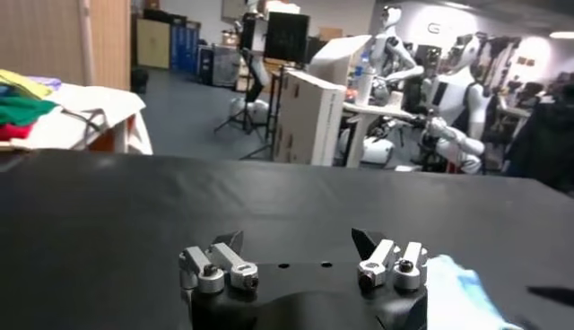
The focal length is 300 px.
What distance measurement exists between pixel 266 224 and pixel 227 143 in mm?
2736

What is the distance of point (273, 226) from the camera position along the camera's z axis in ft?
1.378

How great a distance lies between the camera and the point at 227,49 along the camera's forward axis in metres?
5.829

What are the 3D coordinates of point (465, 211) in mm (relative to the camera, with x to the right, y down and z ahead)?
(348, 88, 569)

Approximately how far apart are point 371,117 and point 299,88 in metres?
0.420

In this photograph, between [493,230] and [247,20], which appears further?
[247,20]

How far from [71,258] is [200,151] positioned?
2.492 metres

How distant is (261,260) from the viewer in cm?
35.2

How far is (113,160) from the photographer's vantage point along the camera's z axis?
0.523 meters

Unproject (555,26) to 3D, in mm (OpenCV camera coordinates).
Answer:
(4418, -2292, 4819)

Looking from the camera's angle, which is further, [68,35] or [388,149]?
[388,149]

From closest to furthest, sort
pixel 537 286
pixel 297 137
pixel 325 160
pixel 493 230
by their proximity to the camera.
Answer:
pixel 537 286 < pixel 493 230 < pixel 325 160 < pixel 297 137

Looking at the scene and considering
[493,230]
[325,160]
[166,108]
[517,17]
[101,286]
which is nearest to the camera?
[101,286]

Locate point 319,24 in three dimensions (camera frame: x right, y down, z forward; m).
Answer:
(0.706, -3.070, 6.384)

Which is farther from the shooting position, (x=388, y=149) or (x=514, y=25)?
(x=514, y=25)

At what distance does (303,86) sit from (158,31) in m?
6.529

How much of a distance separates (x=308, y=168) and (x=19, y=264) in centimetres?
47.1

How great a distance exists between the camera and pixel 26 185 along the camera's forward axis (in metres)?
0.418

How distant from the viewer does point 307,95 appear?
1492 millimetres

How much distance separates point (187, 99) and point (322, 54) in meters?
2.537

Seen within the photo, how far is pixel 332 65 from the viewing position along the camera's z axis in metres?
2.600

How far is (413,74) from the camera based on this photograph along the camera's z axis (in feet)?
8.953

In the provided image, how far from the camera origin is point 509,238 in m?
0.495
